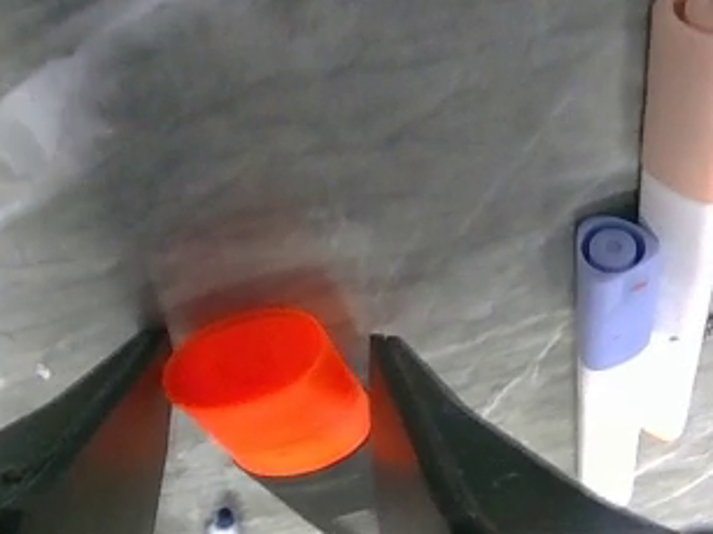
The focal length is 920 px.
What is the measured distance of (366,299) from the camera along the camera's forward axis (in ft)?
0.494

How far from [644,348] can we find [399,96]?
0.073m

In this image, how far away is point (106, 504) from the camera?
10.0 cm

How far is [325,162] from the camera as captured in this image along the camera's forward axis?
0.120 m

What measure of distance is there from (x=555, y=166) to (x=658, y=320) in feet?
0.128

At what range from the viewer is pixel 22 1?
90 mm

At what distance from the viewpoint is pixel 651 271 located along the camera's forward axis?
140 mm

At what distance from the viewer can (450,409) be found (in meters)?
0.109

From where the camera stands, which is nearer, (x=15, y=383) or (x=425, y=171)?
(x=425, y=171)

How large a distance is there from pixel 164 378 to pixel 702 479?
189 mm

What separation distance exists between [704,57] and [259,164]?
0.055 meters

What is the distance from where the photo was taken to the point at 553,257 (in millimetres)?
152

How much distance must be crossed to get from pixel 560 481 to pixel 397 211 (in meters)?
0.053

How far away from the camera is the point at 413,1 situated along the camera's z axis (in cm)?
10.1

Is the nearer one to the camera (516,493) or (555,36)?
(516,493)

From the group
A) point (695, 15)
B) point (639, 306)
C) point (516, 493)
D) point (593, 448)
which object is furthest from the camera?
point (593, 448)

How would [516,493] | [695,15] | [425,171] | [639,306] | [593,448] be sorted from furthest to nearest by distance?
[593,448] > [639,306] > [425,171] > [695,15] > [516,493]

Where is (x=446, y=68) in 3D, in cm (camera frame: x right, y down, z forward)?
(1.1, -2.4, 11.1)

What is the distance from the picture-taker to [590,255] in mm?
140

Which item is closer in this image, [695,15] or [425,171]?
[695,15]

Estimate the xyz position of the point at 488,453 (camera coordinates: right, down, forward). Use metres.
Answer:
(0.013, 0.019, 0.094)

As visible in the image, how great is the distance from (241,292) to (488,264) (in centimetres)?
4.0

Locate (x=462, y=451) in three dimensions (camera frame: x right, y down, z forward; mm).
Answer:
(11, 19, 95)
